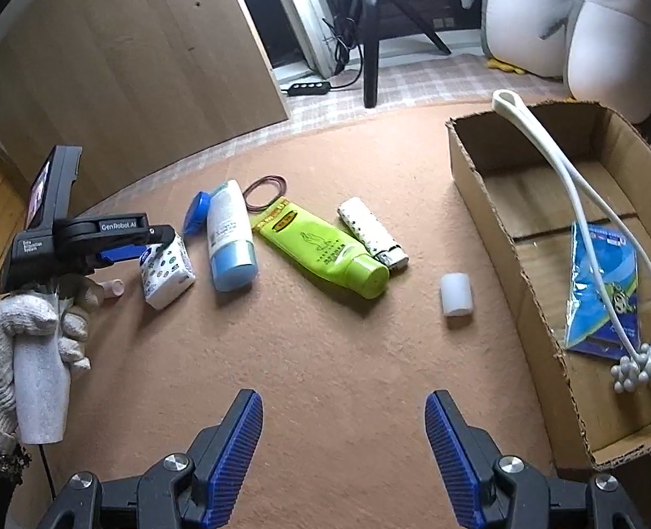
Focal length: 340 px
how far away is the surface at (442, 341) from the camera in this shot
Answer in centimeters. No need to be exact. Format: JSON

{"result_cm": 22}

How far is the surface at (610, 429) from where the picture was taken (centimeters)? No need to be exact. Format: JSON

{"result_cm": 14}

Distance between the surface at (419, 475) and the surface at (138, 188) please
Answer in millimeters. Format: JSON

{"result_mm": 552}

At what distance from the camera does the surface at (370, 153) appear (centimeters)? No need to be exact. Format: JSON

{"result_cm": 34}

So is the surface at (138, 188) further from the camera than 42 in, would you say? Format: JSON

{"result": false}

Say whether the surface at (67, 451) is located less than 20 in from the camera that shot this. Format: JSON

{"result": true}

